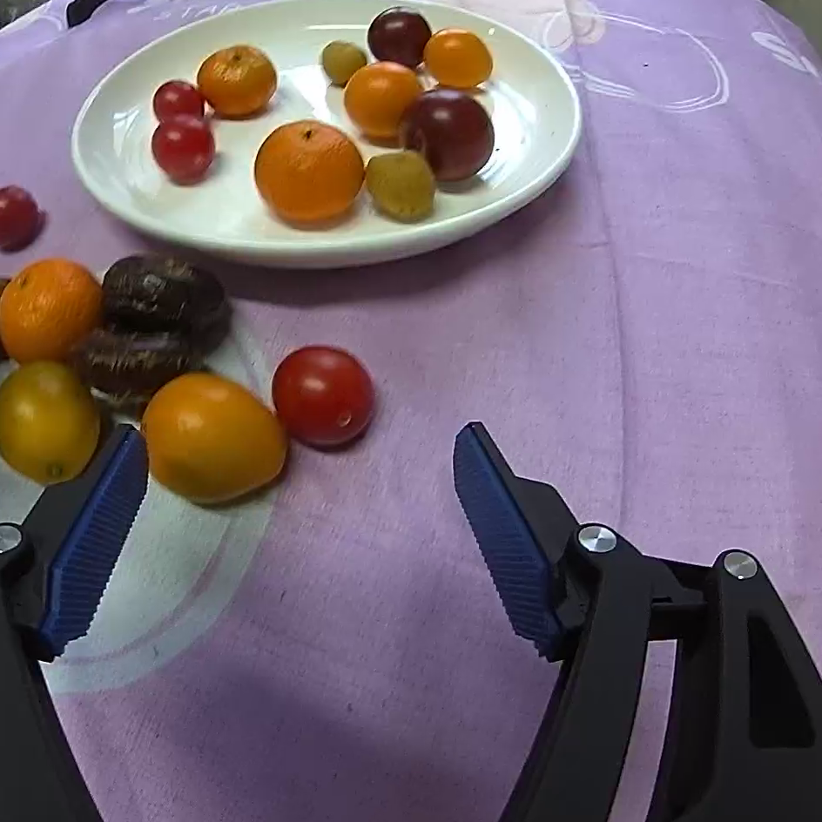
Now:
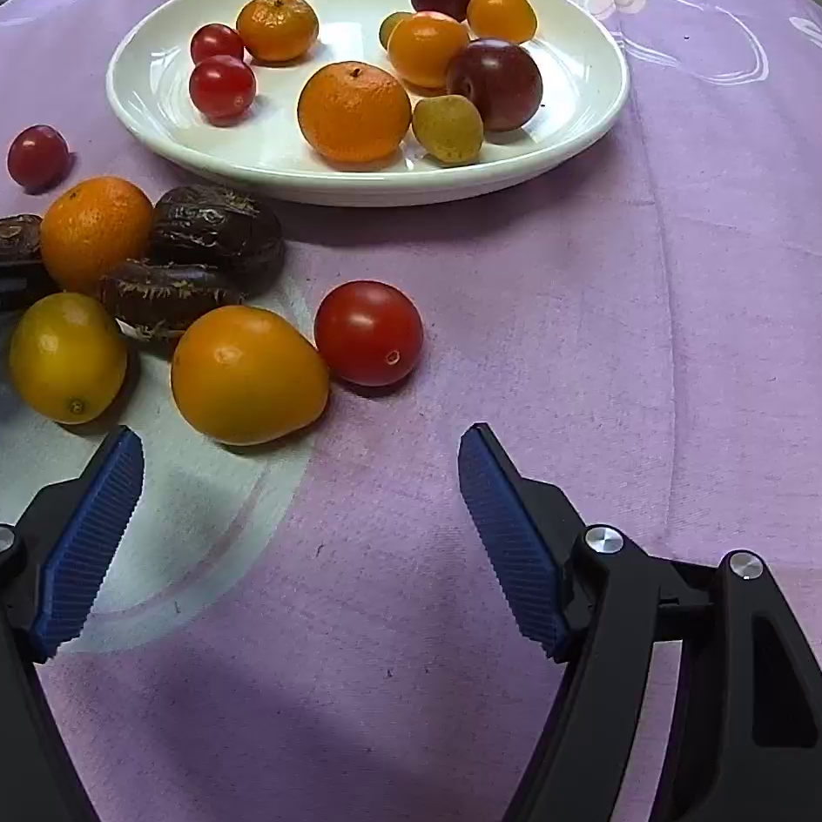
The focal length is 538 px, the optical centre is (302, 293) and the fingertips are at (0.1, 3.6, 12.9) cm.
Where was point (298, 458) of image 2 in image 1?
[261, 512]
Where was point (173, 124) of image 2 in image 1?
[136, 187]
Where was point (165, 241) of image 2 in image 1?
[116, 308]
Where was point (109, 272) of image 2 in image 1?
[77, 344]
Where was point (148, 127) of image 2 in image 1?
[111, 191]
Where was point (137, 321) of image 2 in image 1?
[108, 389]
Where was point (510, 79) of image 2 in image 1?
[462, 129]
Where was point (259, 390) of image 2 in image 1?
[222, 451]
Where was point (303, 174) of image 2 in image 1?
[257, 241]
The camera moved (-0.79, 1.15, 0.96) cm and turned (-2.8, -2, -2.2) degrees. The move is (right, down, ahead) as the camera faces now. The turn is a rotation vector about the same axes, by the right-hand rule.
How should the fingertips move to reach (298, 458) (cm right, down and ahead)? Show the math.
In image 1: (261, 512)
Lens distortion: too large to triangulate
Depth by eye ≈ 14.3 cm
Right of the camera = (x − centre x) × depth ÷ focal length = (298 − 302) × 14.3 ÷ 538 = -0.1 cm
Down from the camera = (y − centre y) × depth ÷ focal length = (458 − 293) × 14.3 ÷ 538 = 4.4 cm
Offset = (right, down, depth) − fingertips = (-0.1, 4.4, 14.3) − (0.1, 3.6, 12.9) = (-0.2, 0.8, 1.4) cm
Between the fingers? maybe
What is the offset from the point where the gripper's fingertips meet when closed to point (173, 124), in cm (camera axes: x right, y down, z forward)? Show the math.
In image 1: (136, 187)
Lens distortion: too large to triangulate
Depth by eye ≈ 23.6 cm
Right of the camera ≈ -6.0 cm
Down from the camera ≈ -7.8 cm
Offset = (right, down, depth) − fingertips = (-6.0, -7.8, 23.6) − (0.1, 3.6, 12.9) = (-6.1, -11.4, 10.7) cm
Between the fingers? no
